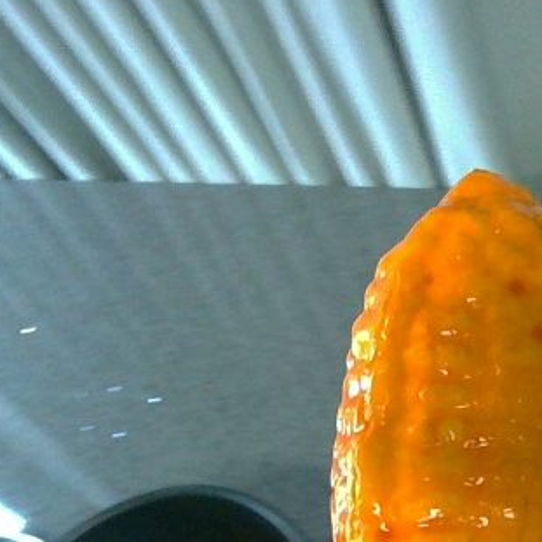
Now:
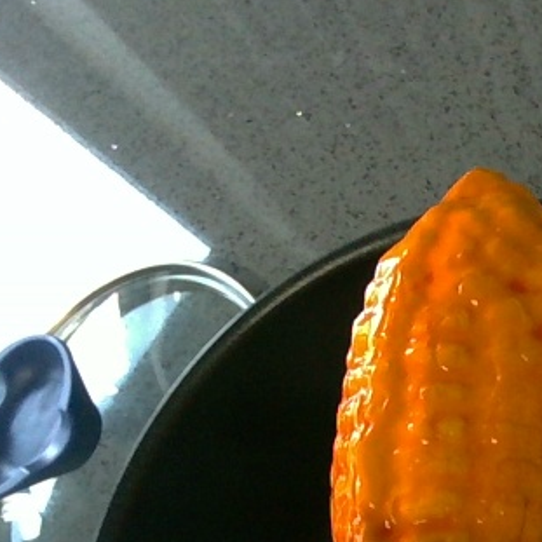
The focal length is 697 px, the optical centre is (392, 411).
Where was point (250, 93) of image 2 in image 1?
[56, 415]
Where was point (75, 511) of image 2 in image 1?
out of view
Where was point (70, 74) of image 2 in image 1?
out of view
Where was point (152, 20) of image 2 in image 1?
out of view
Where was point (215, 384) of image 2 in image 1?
out of view
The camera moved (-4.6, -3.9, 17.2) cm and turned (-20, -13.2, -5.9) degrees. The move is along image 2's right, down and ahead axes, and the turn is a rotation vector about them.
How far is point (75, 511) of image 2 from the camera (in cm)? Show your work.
In image 1: out of view, so can't triangulate
Depth by eye: about 29.7 cm
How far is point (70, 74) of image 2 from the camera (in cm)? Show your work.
In image 1: out of view, so can't triangulate
Depth by eye: about 41.6 cm
